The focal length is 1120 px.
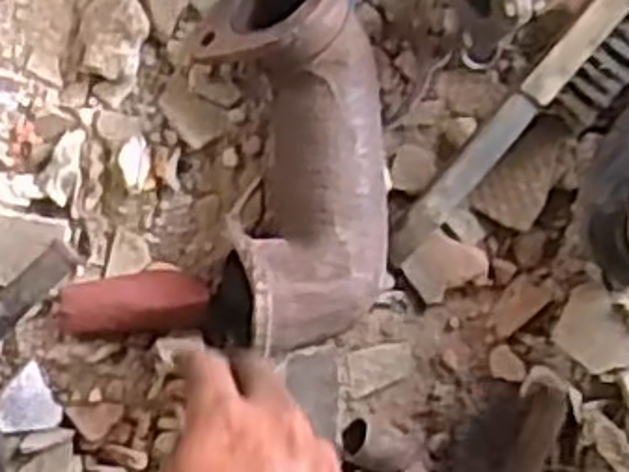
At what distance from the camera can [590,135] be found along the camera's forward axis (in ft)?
2.19

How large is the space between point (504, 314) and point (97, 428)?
25.4 cm

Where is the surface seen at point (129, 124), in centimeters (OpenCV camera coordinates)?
(-10.6, -6.4, 63.7)

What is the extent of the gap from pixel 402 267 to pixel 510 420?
0.367ft

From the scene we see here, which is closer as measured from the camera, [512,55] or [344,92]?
[344,92]

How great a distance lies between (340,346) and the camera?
2.203 feet

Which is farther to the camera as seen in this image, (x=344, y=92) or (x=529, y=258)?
(x=529, y=258)

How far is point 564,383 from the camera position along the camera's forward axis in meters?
0.69

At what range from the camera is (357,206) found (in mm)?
613

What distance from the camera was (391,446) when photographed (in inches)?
25.60

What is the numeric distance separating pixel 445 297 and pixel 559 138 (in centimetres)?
11.5

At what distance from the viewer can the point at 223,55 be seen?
607 mm

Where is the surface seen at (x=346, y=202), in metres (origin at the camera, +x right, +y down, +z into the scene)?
(0.017, -0.018, 0.611)

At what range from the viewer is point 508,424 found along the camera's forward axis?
0.67 metres

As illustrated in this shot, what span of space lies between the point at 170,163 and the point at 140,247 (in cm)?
5.2

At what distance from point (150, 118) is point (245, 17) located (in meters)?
0.08

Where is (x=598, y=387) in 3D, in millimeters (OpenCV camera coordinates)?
(175, 93, 699)

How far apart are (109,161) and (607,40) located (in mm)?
293

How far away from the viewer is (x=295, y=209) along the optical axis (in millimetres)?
619

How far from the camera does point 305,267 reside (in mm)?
586

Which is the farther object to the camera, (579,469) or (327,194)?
(579,469)
